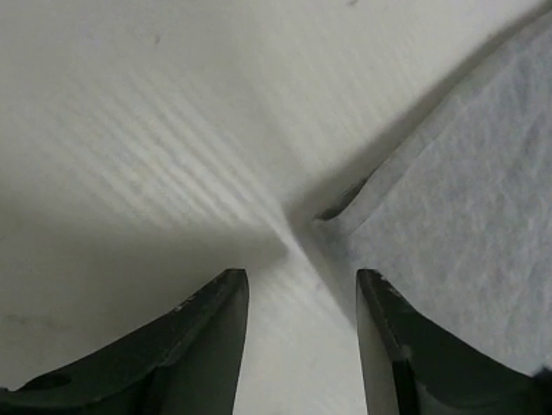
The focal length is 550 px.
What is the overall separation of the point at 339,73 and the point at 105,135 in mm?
72

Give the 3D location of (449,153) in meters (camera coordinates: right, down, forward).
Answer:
(0.063, -0.020, 0.196)

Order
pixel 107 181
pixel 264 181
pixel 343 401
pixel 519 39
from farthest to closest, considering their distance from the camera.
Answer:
pixel 519 39, pixel 343 401, pixel 264 181, pixel 107 181

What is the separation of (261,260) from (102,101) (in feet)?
0.199

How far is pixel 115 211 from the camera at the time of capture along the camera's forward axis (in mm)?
135

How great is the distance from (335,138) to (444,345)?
92 mm

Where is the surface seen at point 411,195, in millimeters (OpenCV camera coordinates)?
(47, -4, 189)

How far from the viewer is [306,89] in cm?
15.9

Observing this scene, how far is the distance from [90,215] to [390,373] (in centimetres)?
8.3

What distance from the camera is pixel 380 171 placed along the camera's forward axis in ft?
0.587

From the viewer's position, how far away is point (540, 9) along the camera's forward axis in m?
0.214

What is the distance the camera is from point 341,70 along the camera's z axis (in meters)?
0.165

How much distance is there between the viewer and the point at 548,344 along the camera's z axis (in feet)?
0.830

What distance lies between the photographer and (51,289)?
129mm

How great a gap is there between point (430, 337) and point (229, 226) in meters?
0.074

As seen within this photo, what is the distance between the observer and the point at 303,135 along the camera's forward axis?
161 mm

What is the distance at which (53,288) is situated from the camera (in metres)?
0.129

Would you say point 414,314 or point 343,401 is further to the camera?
point 343,401

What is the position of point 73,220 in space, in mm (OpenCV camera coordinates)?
(-47, 3, 130)

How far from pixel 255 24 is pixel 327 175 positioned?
49 mm

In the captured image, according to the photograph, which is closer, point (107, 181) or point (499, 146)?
point (107, 181)

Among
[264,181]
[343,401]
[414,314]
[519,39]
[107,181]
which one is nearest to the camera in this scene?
[414,314]

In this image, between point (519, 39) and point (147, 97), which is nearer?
point (147, 97)
